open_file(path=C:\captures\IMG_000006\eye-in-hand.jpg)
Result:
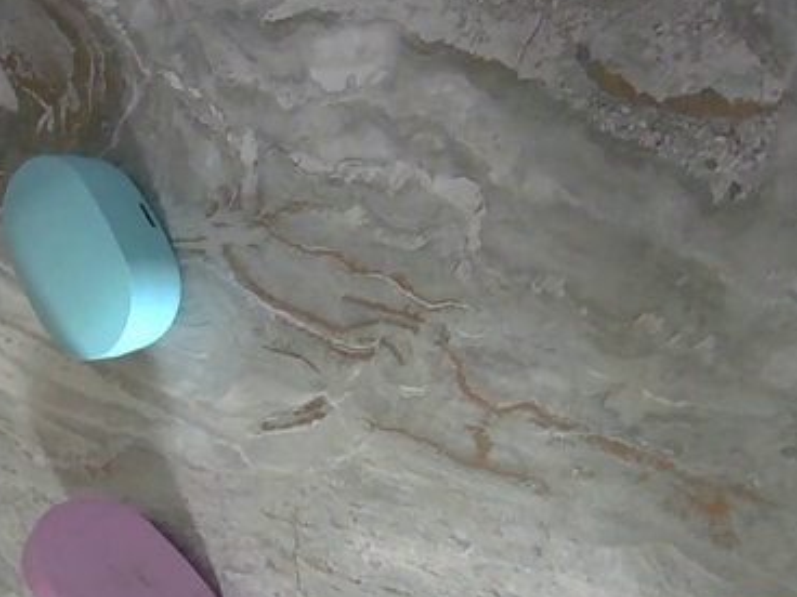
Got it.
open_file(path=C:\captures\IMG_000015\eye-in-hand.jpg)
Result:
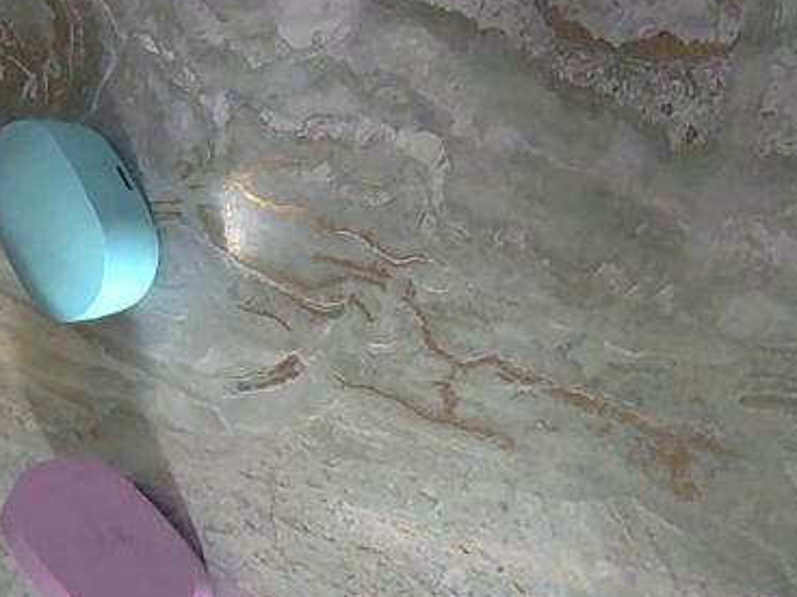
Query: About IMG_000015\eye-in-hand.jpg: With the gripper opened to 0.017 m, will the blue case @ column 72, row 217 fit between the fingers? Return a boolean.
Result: false
